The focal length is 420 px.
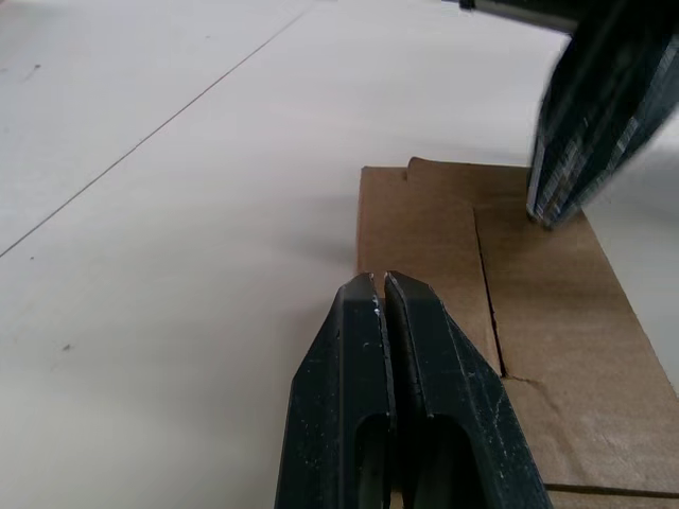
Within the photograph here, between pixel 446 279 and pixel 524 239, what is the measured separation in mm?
27

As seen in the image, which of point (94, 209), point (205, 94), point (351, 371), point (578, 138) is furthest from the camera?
point (205, 94)

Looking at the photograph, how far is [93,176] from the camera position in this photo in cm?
22.4

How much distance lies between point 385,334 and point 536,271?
57 millimetres

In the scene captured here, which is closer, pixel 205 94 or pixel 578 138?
pixel 578 138

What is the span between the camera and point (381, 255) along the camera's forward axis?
0.111 m

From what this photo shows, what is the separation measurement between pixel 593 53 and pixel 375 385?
0.094 m

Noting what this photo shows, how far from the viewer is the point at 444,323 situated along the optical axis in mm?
69

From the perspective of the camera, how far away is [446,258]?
10.9 cm

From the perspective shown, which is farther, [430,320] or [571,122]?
[571,122]

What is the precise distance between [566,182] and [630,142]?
1.5cm

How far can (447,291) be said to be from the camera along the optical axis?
4.06 inches

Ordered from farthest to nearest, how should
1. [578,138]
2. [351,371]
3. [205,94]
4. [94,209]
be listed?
1. [205,94]
2. [94,209]
3. [578,138]
4. [351,371]

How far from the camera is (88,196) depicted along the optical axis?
0.703ft

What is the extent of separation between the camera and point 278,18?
1.206ft

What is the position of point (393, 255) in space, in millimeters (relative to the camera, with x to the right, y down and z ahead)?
(14, 1, 111)

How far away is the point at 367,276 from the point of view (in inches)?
3.54

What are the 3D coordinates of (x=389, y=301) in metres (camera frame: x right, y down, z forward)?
(0.010, 0.010, 0.082)

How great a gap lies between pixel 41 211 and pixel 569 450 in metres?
0.237

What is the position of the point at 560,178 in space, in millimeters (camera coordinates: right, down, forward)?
(53, -18, 99)

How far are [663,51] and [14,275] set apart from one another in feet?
0.774

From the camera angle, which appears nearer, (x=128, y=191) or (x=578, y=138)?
(x=578, y=138)

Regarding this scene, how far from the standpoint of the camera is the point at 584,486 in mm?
73
